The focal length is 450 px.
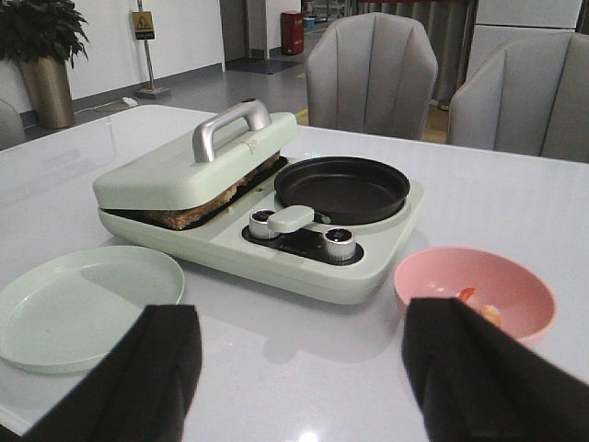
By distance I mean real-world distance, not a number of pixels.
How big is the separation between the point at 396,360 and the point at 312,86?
147.1 cm

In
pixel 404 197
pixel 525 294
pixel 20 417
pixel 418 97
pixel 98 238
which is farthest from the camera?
pixel 418 97

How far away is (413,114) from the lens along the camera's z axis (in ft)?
5.565

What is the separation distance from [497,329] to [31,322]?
0.475 m

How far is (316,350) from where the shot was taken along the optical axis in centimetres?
41.5

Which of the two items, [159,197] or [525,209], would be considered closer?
[159,197]

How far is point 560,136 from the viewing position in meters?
1.189

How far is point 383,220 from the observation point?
0.501 meters

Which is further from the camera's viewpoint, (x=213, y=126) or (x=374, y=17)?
(x=374, y=17)

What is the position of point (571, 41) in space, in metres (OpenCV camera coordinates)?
(0.720, -0.433, 1.175)

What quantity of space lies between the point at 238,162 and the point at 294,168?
4.06 inches

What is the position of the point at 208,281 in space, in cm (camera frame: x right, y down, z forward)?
(-9.4, 7.9, 50.8)

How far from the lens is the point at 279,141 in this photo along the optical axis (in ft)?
1.933

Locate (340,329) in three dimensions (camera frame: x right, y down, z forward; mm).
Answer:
(46, 115, 438)

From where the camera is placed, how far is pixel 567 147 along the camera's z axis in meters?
1.179

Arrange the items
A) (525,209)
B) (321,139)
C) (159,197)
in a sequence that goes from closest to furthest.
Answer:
(159,197)
(525,209)
(321,139)

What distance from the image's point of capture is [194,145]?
0.493m

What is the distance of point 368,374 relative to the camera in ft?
1.280

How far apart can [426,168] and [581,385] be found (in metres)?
0.751

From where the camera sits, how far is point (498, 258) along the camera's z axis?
0.441 meters

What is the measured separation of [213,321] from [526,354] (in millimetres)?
399

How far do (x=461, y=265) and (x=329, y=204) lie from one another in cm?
16.8

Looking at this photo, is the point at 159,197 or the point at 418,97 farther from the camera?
the point at 418,97
